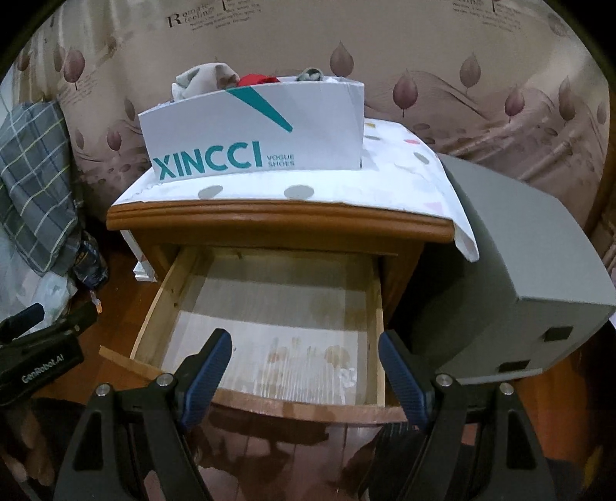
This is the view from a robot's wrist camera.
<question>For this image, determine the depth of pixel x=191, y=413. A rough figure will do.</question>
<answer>The camera depth at pixel x=191, y=413 is 0.06 meters.</answer>
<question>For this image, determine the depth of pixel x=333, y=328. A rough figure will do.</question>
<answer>From where the picture was taken, pixel x=333, y=328 is about 0.38 meters away.</answer>
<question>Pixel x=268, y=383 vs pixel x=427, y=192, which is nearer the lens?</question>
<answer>Checking pixel x=268, y=383 against pixel x=427, y=192, the one with less depth is pixel x=427, y=192.</answer>
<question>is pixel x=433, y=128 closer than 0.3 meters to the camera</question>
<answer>No.</answer>
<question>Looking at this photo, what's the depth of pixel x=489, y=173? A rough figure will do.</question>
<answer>The distance from the camera to pixel x=489, y=173 is 0.39 meters.</answer>
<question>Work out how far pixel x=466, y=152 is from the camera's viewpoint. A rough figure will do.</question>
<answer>The camera sees pixel x=466, y=152 at a depth of 0.42 meters.</answer>
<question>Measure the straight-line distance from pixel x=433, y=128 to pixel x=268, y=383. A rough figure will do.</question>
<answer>The Euclidean distance from pixel x=433, y=128 to pixel x=268, y=383 measures 0.65 meters.</answer>
